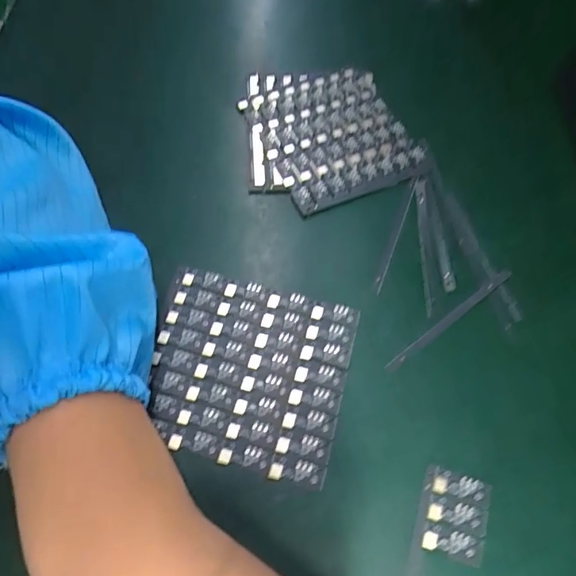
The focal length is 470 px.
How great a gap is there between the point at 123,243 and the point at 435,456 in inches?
6.86

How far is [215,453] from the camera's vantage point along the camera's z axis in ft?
0.744

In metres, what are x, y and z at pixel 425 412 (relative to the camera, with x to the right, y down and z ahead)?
(0.069, 0.063, 0.238)

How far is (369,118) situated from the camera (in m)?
0.326

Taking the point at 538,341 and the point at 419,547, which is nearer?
the point at 419,547

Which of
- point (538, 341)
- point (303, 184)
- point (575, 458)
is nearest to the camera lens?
point (575, 458)

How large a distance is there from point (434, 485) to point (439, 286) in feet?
0.353

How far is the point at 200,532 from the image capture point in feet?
0.557

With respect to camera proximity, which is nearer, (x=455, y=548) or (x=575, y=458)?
(x=455, y=548)

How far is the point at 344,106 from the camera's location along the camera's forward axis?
1.083ft

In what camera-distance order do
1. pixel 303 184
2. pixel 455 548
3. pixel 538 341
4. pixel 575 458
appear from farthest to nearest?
pixel 303 184 → pixel 538 341 → pixel 575 458 → pixel 455 548

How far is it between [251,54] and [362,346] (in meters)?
0.422

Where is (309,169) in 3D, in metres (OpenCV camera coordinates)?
(0.014, -0.076, 0.305)

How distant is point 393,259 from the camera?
278mm

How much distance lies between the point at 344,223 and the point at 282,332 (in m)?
0.082

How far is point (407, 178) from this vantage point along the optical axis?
306 millimetres

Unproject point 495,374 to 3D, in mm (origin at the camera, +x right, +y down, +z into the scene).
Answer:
(111, 46, 253)

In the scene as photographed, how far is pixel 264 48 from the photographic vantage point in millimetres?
561

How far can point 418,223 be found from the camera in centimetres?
29.1

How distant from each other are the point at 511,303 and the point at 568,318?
0.112ft

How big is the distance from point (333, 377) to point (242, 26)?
39.5 centimetres

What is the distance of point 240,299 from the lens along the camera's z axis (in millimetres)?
265
